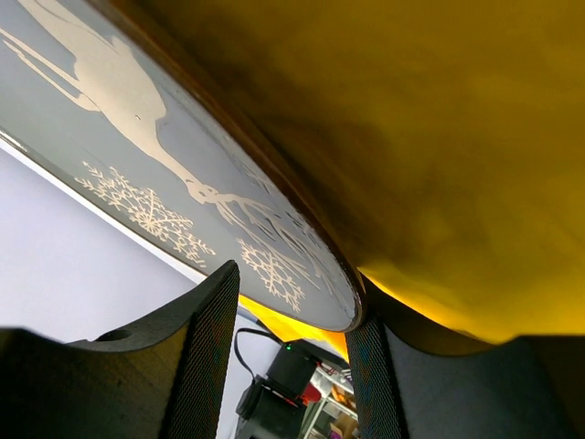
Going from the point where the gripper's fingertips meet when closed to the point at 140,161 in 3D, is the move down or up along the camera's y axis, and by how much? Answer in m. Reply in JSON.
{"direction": "up", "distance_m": 0.039}

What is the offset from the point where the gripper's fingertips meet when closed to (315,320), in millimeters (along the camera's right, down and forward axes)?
(12, 27, 8)

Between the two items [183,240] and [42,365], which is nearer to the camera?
[42,365]

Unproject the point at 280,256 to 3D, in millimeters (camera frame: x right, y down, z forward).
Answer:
(-5, 13, 130)

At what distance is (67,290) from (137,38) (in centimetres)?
67.7

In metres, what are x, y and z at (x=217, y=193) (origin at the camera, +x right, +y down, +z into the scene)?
(-0.025, -0.008, 0.117)

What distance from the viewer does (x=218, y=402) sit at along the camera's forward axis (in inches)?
4.36

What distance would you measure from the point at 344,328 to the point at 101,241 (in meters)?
0.627

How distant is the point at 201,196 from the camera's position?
0.422 feet

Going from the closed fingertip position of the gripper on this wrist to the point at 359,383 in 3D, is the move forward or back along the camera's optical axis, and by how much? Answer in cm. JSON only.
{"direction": "back", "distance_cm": 4.6}

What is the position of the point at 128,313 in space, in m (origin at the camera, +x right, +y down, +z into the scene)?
(-0.316, 0.180, 0.680)

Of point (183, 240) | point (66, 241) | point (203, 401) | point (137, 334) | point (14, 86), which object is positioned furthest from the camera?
point (66, 241)

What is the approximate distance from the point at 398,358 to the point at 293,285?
0.269 feet

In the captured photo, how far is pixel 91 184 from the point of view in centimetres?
19.3

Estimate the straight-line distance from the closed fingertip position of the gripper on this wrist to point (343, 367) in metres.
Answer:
0.412

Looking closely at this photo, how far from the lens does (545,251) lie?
0.226ft

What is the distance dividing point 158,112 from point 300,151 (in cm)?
3.9

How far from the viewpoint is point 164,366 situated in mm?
65

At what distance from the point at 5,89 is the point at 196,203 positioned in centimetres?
8.6

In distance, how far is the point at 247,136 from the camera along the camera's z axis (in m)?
0.078

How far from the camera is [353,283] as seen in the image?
10.0 centimetres

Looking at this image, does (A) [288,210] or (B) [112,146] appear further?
(B) [112,146]

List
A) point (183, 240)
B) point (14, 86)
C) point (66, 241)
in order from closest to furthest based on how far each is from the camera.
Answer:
point (14, 86), point (183, 240), point (66, 241)

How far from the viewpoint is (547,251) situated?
2.69 inches

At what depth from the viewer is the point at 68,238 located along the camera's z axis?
61.0cm

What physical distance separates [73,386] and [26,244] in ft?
2.196
